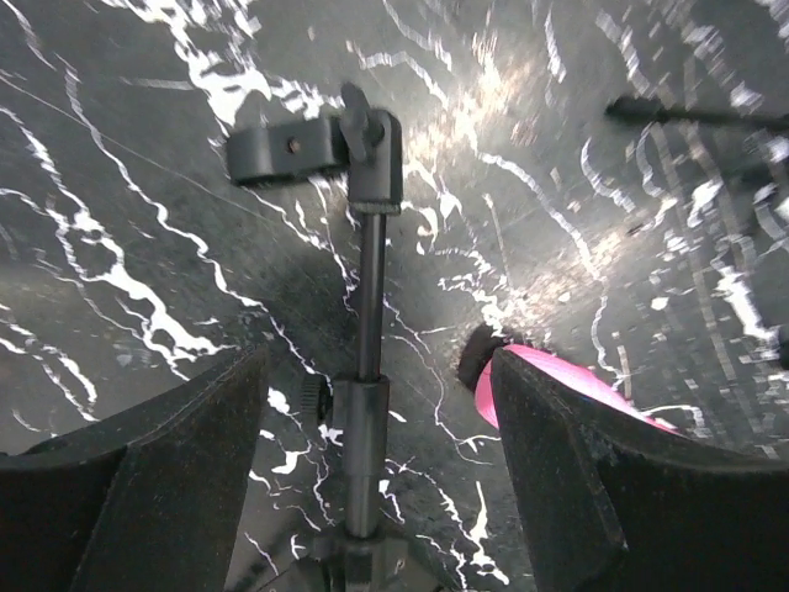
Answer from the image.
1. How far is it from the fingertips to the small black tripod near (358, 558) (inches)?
4.0
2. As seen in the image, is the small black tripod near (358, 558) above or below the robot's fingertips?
below
